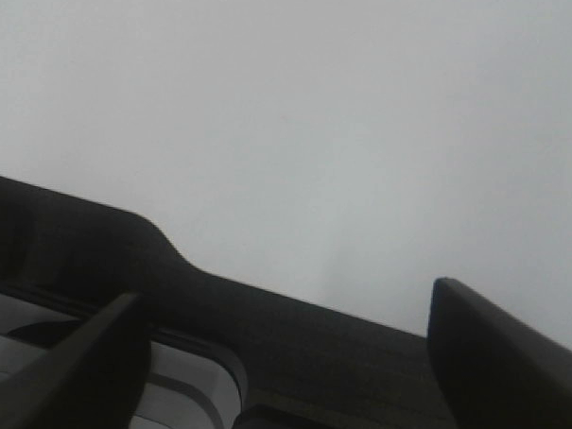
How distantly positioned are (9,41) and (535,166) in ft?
1.215

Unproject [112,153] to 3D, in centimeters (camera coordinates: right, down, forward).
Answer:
(-11.8, -4.2, 32.1)

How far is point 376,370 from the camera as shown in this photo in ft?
3.358

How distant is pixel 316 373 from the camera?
102.1 centimetres

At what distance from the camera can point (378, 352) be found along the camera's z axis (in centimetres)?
102.2

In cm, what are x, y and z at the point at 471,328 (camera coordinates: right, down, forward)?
(3.7, 2.3, 9.8)

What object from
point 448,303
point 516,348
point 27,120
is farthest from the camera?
point 27,120

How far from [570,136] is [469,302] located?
10.47 inches

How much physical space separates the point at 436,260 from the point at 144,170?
20.2 centimetres

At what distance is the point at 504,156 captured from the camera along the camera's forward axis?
314 millimetres

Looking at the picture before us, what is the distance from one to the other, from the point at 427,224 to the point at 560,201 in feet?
0.281

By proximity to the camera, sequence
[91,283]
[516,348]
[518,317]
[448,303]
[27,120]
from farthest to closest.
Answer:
[91,283], [27,120], [518,317], [448,303], [516,348]

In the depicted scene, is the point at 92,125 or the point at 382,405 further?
the point at 382,405

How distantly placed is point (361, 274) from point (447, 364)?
7.76 inches

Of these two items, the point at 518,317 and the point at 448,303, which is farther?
the point at 518,317

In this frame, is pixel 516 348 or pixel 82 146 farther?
pixel 82 146

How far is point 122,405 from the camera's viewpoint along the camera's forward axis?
10.4 cm

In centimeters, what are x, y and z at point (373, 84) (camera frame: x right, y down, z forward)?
(6.0, -8.9, 32.1)

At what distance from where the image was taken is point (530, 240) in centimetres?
30.7

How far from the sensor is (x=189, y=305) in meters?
0.984

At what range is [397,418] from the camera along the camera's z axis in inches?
40.37

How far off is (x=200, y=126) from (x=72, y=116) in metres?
0.089

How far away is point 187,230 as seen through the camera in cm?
31.3
